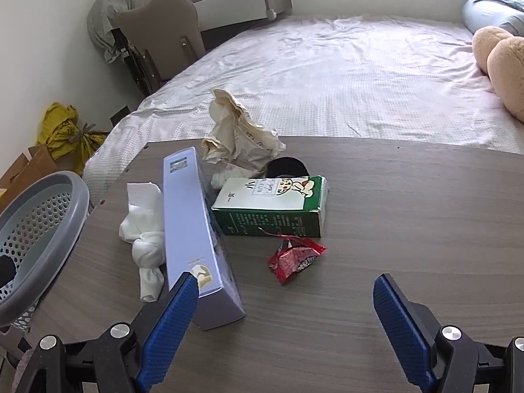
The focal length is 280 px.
Is the green-and-white carton @ 264,206 under 20mm wide? no
Work out the camera-relative left/right, up/down and forward/back move that takes the green-and-white carton @ 264,206 to the spot where the red foil snack wrapper @ 297,253 is. right 22mm, down 30mm and back 14mm
